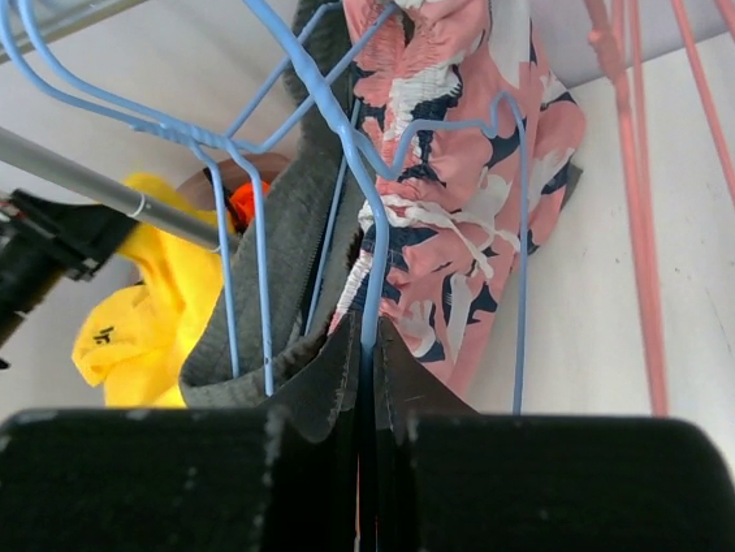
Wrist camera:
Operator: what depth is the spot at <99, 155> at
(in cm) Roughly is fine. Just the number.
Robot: 73
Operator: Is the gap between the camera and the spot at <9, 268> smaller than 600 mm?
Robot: yes
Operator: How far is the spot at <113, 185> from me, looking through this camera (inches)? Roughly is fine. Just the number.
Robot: 14
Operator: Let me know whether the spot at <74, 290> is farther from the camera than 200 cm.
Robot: no
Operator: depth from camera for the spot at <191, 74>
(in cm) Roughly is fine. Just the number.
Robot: 58
